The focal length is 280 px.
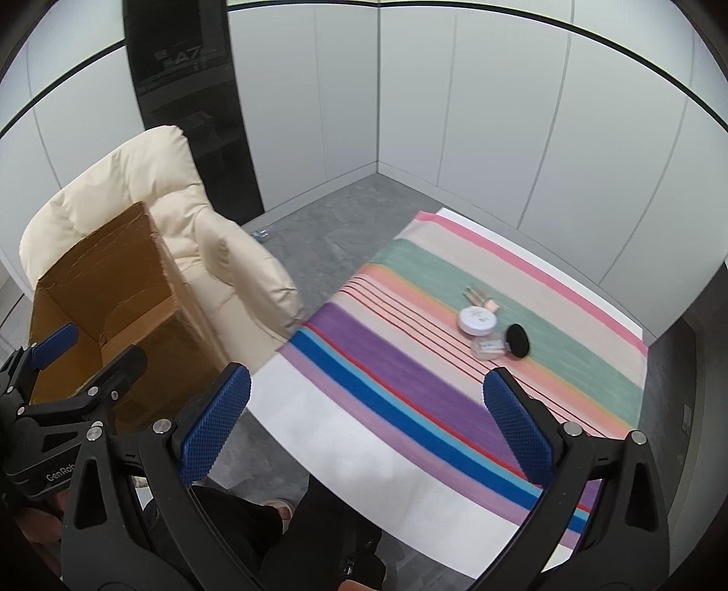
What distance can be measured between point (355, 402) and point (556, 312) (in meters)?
0.369

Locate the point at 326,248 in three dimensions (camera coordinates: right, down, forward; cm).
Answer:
(-15.9, -16.4, 117.5)

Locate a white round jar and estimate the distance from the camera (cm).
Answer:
(477,319), 37.2 cm

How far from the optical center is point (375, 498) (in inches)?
9.85

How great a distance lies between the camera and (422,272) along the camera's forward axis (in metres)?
0.464

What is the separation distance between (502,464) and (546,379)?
0.144m

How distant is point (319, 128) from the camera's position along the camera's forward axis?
1150 millimetres

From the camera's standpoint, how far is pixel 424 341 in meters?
0.382

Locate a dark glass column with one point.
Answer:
(191, 91)

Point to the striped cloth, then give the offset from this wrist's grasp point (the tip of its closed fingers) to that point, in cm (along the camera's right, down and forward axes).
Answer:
(410, 364), offset (6.0, 6.6, 23.0)

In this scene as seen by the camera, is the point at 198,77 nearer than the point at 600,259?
Yes

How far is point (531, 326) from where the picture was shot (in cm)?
39.0

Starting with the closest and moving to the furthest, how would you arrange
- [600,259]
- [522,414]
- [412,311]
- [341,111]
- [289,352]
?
[522,414], [289,352], [412,311], [600,259], [341,111]

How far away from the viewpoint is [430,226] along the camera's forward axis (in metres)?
0.543

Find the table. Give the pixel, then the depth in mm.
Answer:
(319,437), 299 mm

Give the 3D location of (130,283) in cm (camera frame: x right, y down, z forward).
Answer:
(-44.8, -0.7, 40.0)

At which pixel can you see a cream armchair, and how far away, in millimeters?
(150, 191), 455 millimeters

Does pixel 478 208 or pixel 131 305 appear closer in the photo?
pixel 131 305

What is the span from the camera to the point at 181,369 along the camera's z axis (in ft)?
0.807

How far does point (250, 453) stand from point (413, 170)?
4.795ft

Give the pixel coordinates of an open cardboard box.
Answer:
(109,291)

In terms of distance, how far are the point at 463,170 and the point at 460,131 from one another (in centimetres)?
19.4

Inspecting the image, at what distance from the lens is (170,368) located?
0.763 ft
